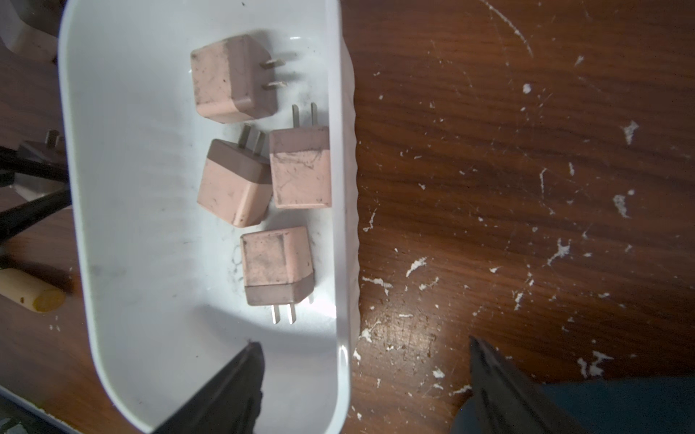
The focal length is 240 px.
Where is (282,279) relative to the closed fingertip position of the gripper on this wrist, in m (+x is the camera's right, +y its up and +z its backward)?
(-0.050, 0.014, -0.061)

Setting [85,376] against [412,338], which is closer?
[412,338]

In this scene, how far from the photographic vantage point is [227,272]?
19.6cm

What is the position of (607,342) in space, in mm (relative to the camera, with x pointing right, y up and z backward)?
(151, -69, -144)

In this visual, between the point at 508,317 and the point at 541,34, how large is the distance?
0.158 m

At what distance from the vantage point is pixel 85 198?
0.470 feet

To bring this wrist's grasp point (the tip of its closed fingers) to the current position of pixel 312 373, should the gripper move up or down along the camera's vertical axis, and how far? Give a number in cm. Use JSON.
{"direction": "down", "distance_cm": 5.3}

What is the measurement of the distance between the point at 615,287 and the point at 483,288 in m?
0.070

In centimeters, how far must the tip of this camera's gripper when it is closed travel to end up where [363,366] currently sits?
10.0

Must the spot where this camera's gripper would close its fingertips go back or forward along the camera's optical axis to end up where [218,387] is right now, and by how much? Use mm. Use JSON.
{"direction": "back", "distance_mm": 26}

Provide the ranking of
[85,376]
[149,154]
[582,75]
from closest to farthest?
[582,75] < [149,154] < [85,376]

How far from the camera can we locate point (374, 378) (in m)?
0.178

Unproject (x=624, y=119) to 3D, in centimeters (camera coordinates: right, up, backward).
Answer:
(15.0, 5.1, -13.4)

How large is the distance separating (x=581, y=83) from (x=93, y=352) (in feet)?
1.053

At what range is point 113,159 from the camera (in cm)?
15.5

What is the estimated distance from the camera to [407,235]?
0.542ft

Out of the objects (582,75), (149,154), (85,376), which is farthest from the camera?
(85,376)

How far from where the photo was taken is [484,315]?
15.8 centimetres

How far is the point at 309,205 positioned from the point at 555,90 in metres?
0.156

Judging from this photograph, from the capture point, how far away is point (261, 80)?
156 mm

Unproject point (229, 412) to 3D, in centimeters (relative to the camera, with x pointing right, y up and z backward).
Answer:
(-3.6, -5.2, -7.0)

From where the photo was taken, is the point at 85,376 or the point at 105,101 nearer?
the point at 105,101

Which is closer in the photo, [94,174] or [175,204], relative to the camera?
[94,174]

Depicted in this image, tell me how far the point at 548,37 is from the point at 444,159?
83 mm

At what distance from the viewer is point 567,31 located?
13.6cm

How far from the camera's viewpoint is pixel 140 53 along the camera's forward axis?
15.8cm

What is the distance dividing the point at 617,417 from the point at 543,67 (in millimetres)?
176
